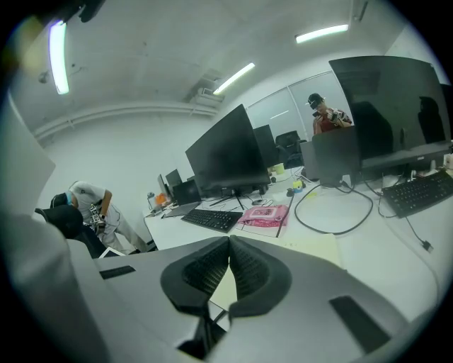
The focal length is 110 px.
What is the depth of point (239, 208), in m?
0.574
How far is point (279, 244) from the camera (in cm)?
24.5
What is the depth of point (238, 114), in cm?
42.5
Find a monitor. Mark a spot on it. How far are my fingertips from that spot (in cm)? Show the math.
Where the fingertips would meet: at (221, 232), depth ≈ 10.7 cm
Monitor: at (225, 158), depth ≈ 58.0 cm
Forward = object depth - fingertip depth = 58.0 - 10.7 = 47.3 cm
Right of the fingertips ≈ -0.6 cm
Down from the fingertips ≈ -18.5 cm
Distance = √(forward² + right² + down²) = √(47.3² + (-0.6)² + (-18.5)²) = 50.8 cm
